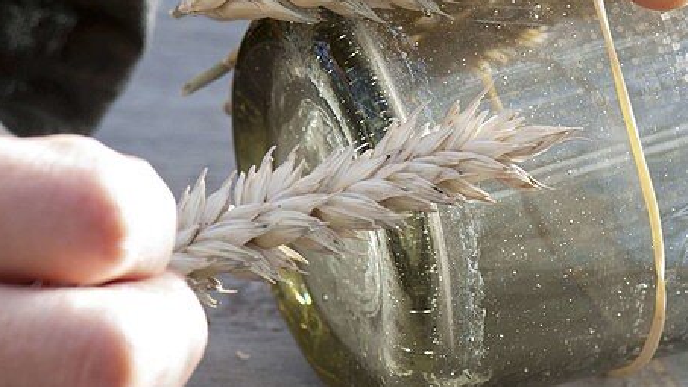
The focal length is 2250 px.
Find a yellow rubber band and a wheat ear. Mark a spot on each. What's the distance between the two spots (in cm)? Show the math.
Yellow rubber band: at (634, 140), depth: about 30.6 cm
Wheat ear: at (351, 190), depth: about 29.3 cm
Difference across the image: about 3.8 cm
Depth difference = 30.6 - 29.3 = 1.3 cm
Total distance = sqrt(difference across the image^2 + depth difference^2) = sqrt(3.8^2 + 1.3^2) = 4.0 cm
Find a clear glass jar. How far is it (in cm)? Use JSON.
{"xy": [577, 242], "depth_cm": 31.0}
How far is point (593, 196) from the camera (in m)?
0.31
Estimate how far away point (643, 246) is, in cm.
31.2
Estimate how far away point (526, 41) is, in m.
0.31
